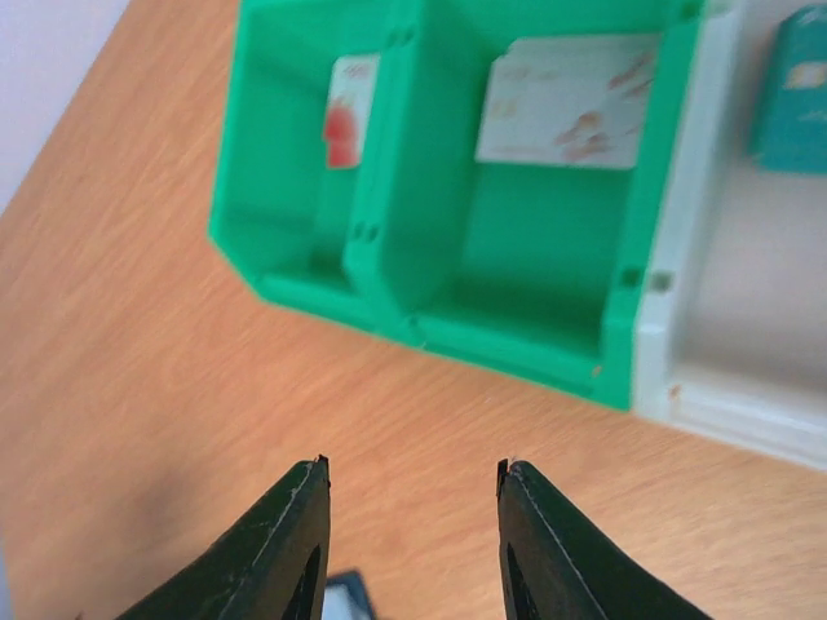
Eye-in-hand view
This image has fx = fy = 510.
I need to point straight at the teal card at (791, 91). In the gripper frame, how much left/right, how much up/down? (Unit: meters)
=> Move the gripper 0.144m to the right and 0.062m up.
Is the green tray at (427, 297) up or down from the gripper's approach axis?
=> Go down.
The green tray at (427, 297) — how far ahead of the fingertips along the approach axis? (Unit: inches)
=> 6.8in from the fingertips.
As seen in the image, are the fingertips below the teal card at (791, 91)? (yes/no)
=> Yes.
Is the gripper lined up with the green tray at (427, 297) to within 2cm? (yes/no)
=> no
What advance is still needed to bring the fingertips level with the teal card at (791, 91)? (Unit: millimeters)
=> Approx. 139mm.
